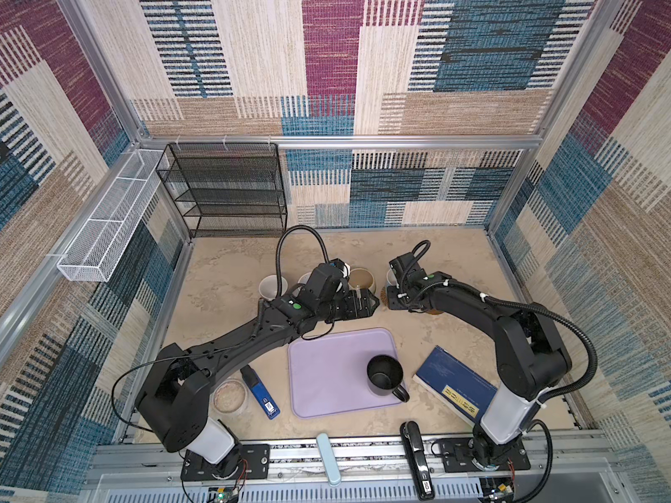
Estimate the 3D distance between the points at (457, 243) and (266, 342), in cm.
90.0
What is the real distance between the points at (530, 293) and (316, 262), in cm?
72.1
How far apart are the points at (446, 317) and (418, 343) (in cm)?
13.4
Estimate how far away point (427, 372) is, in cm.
86.6
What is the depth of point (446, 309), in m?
0.652
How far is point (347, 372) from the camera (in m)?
0.868
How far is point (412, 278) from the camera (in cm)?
75.2
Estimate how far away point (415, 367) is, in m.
0.886
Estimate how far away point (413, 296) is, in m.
0.706
